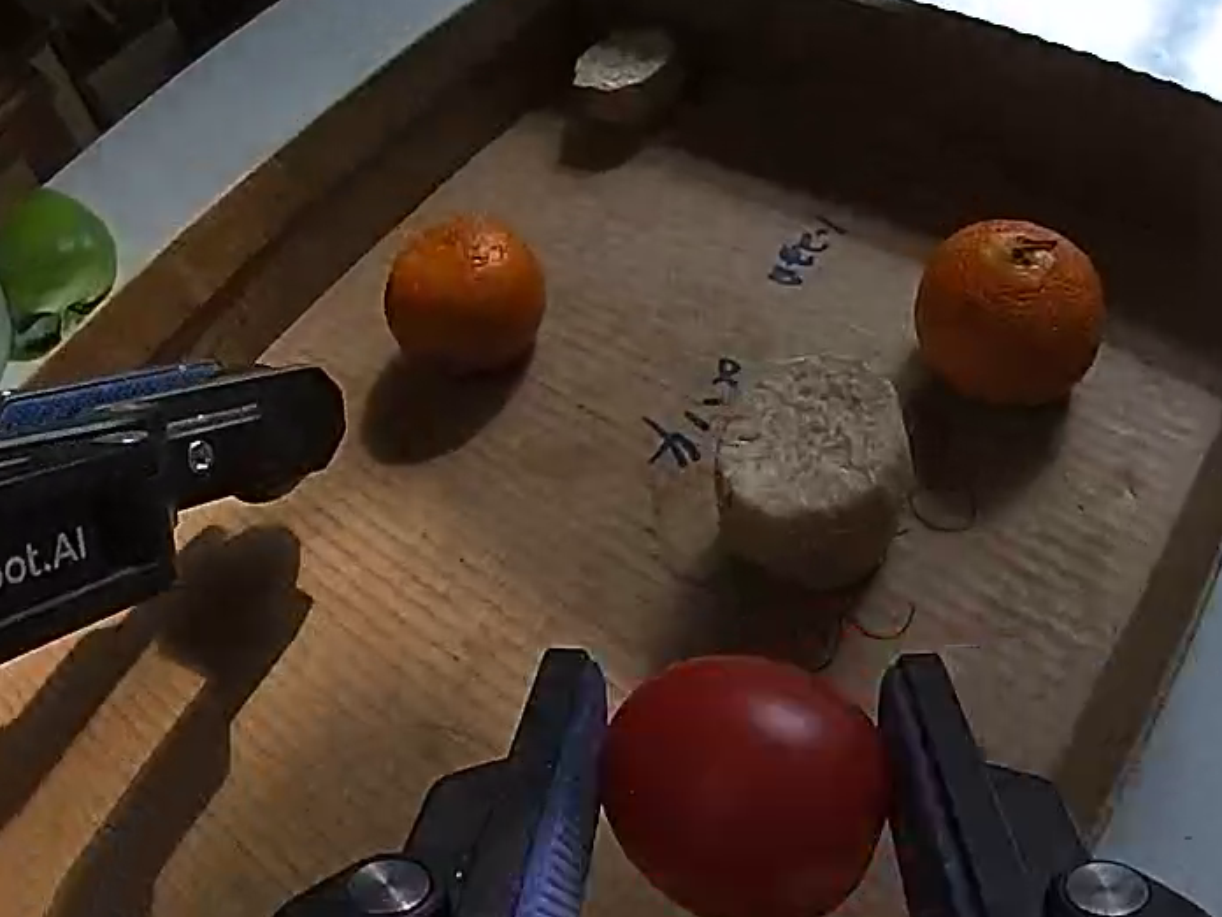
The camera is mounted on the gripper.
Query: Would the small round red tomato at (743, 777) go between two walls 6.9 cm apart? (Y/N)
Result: Y
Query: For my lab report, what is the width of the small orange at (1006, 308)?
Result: Looks like 3.4 cm.
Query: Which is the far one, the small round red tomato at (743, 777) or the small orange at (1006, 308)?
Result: The small orange, by depth.
